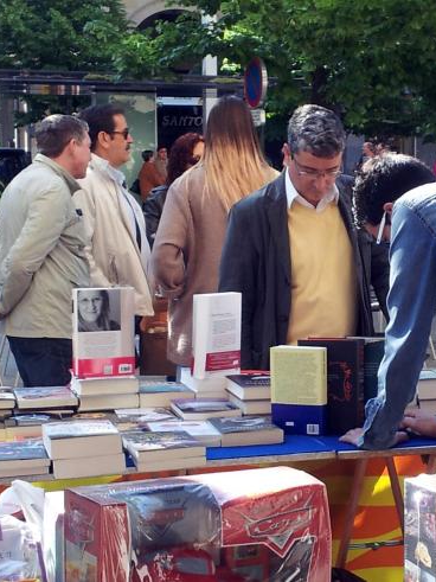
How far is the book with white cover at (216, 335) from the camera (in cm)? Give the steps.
Endpoints: (217, 292), (216, 378)
True span ≈ 28.5 cm
Span in the image = √((217 − 216)² + (378 − 292)²) = 86 px
Focal length ≈ 1260 px
Depth = focal length × true span ÷ span in the image = 1260 × 28.5 ÷ 86 = 417.6 cm
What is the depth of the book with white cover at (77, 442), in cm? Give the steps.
Endpoints: (43, 443), (121, 436)
True span ≈ 22.0 cm
Span in the image = √((121 − 43)² + (443 − 436)²) = 78 px
Depth = focal length × true span ÷ span in the image = 1260 × 22.0 ÷ 78 = 355.4 cm
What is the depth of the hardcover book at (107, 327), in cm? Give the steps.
Endpoints: (103, 287), (103, 378)
True span ≈ 29.4 cm
Span in the image = 378 − 287 = 91 px
Depth = focal length × true span ÷ span in the image = 1260 × 29.4 ÷ 91 = 407.1 cm
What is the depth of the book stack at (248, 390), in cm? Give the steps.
Endpoints: (225, 389), (271, 389)
True span ≈ 14.6 cm
Span in the image = 271 − 225 = 46 px
Depth = focal length × true span ÷ span in the image = 1260 × 14.6 ÷ 46 = 399.9 cm
